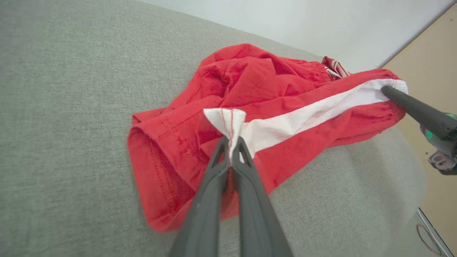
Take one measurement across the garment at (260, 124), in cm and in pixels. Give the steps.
Physical size: about 14.0 cm
Endpoints: (220, 50), (289, 176)
Size in pixels = sqrt((289 - 220)^2 + (176 - 50)^2) = 144 px
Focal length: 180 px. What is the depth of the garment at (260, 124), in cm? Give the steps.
Distance from the camera = focal length * physical size / size in pixels = 180 * 14.0 / 144 = 17.5 cm
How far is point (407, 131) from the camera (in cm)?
94.7
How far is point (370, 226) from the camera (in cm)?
19.3
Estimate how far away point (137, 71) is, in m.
0.16
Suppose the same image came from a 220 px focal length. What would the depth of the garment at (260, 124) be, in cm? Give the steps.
Distance from the camera = focal length * physical size / size in pixels = 220 * 14.0 / 144 = 21.4 cm
